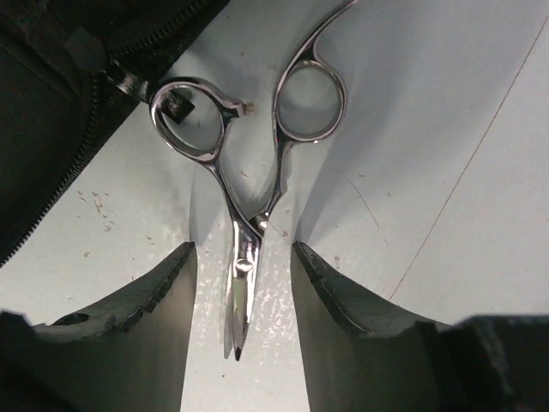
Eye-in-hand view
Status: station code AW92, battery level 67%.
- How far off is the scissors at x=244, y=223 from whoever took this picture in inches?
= 5.6
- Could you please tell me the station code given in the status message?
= AW92
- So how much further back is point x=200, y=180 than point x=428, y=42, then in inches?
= 1.0
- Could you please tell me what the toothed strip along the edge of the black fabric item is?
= It is a zipper.
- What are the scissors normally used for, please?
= They are normally used for cutting things, such as hair or paper.
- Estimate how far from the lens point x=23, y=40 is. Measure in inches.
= 3.7
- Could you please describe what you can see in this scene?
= A pair of shiny metal scissors lies on a pale surface scattered with small specks, with its blades pointing towards two dark gripper fingers. Part of a black fabric item with a zipper is visible in the upper left corner.
